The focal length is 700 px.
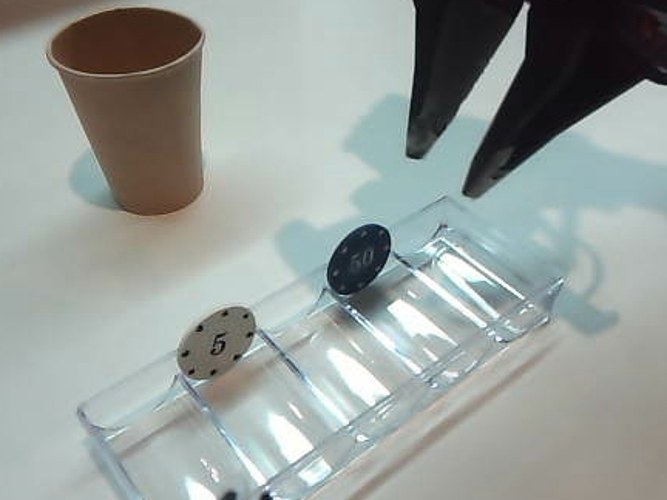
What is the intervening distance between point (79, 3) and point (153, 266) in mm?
334

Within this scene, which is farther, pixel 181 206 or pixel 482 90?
pixel 482 90

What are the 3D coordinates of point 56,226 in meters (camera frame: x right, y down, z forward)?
(-0.152, -0.013, 0.382)

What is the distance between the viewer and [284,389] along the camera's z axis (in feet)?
0.99

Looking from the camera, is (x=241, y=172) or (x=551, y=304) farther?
(x=241, y=172)

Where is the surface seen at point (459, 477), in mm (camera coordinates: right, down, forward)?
(49, 88, 275)

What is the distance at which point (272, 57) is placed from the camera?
516mm

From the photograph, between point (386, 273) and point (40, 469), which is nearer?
point (40, 469)

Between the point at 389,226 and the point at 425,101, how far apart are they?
105mm

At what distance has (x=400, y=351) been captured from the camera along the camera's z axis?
318mm

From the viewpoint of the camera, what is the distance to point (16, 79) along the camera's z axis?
1.624 ft

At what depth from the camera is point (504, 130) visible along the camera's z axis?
26.8cm

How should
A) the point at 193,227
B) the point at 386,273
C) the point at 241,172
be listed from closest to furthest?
the point at 386,273 < the point at 193,227 < the point at 241,172

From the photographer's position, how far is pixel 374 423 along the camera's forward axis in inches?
11.45

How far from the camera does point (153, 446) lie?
283 millimetres

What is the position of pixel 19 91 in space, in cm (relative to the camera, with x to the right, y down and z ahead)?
(-21.9, -11.0, 48.3)

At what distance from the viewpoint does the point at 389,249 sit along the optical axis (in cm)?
34.3

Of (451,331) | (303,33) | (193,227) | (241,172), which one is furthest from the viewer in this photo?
(303,33)

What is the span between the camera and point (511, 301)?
342mm

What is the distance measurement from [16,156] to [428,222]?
10.04 inches

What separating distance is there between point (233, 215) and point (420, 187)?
108mm

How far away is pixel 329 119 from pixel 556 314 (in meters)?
0.20

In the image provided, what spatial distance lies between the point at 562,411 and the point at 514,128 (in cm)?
12.0
